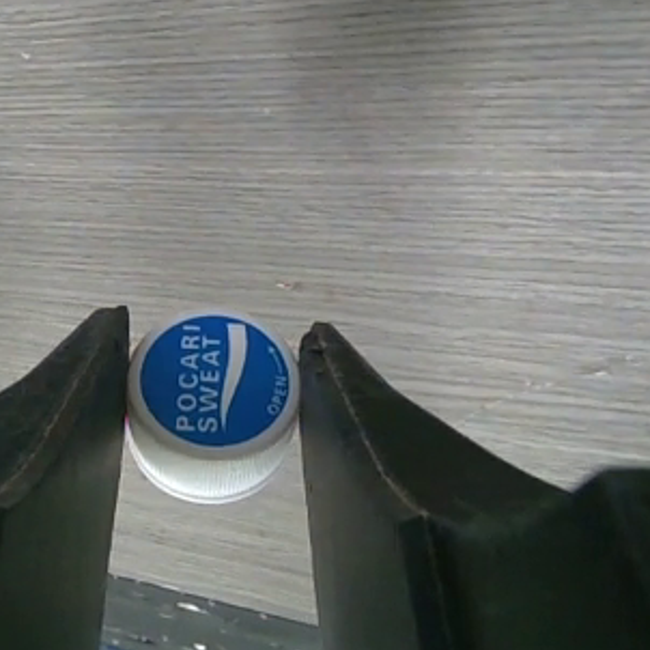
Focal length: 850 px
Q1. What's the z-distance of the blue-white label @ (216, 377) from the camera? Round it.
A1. 14 cm.

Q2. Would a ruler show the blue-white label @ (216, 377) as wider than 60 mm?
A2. No.

